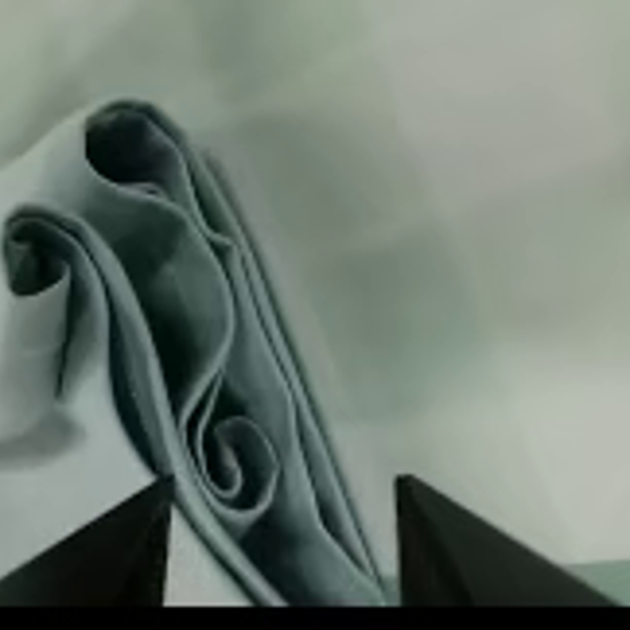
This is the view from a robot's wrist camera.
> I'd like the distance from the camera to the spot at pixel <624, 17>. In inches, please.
6.7
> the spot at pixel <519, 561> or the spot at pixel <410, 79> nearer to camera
spot at pixel <519, 561>
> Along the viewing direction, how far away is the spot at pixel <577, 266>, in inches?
7.5
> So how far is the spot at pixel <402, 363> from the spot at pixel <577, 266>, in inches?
2.0
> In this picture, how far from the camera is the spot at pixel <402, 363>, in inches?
8.8
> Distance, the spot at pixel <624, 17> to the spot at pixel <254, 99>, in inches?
3.5
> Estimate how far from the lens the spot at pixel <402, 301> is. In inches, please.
8.5
